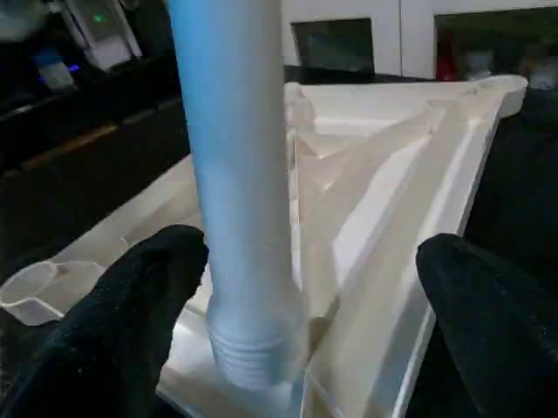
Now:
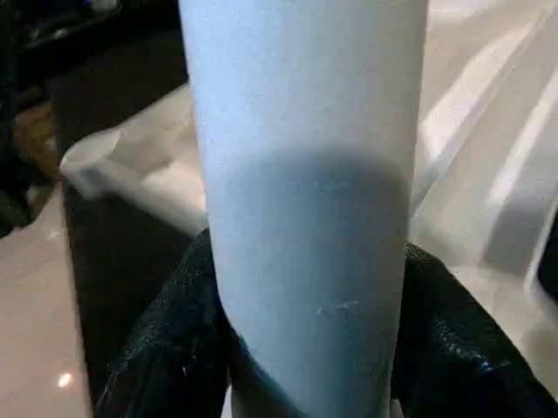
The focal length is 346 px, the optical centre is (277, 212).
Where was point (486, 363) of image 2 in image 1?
on the gripper
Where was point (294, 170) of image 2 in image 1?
out of view
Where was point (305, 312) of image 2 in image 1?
out of view
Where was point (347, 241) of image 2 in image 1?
out of view
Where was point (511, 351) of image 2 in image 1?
on the gripper
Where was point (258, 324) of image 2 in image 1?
out of view
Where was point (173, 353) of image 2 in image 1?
on the gripper
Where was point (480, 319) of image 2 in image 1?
on the gripper
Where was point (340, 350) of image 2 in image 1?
out of view
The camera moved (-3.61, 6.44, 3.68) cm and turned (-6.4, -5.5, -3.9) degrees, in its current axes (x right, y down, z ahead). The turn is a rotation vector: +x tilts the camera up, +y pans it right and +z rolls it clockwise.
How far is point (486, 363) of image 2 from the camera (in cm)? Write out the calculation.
Match in image 1: it moves with the camera, so can't triangulate
Depth ≈ 6.1 cm
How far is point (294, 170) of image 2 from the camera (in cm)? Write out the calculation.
Match in image 1: out of view, so can't triangulate
Depth ≈ 6.0 cm
